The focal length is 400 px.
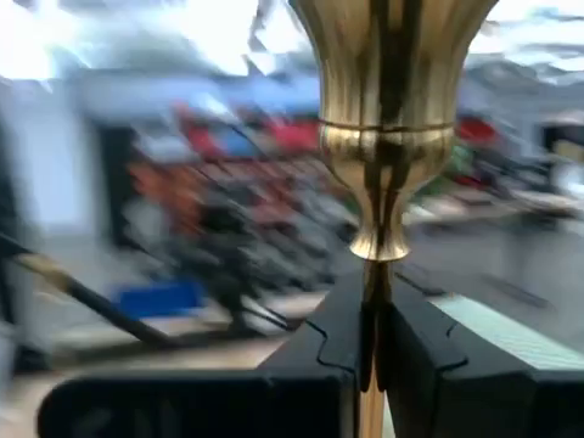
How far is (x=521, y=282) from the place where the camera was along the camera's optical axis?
3.241 metres

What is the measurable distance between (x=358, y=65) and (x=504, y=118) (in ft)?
15.401

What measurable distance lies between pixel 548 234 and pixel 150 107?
189.63 inches

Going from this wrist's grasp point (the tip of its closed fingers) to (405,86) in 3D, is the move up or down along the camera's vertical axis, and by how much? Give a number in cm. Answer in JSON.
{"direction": "up", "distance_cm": 4.5}

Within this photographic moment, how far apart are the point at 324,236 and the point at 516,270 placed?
217.8 cm

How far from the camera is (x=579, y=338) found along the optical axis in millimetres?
2262

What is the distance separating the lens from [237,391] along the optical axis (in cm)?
3.5

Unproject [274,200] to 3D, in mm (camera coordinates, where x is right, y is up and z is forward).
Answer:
(-102, 117, 2454)

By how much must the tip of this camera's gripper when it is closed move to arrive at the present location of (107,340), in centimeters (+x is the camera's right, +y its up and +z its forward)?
(-35.8, -20.5, 64.5)

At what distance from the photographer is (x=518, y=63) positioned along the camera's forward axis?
3945 mm

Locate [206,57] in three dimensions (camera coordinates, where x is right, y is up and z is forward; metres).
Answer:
(-0.763, 1.454, 3.618)

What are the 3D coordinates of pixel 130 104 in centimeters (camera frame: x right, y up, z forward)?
(-147.4, 106.0, 375.4)

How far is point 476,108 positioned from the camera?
4.037 meters

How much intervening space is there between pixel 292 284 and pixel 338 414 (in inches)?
99.31

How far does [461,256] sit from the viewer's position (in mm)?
4119

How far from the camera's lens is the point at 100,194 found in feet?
12.557

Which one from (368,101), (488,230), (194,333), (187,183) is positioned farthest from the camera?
(488,230)

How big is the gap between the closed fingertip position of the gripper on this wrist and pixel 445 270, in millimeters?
3952

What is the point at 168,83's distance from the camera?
3692 mm

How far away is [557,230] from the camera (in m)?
4.714

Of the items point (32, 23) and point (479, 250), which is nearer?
point (32, 23)

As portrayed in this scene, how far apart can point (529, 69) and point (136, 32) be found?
3.908m

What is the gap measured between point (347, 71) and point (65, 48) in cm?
437.4

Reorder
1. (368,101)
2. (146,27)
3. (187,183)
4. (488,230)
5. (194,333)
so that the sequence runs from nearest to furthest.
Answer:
1. (368,101)
2. (194,333)
3. (187,183)
4. (146,27)
5. (488,230)

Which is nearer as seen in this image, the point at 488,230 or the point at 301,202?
the point at 301,202

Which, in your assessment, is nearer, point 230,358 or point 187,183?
point 230,358

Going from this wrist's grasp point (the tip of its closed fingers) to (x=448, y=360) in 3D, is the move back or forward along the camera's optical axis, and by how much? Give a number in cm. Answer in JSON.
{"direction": "back", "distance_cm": 4.9}
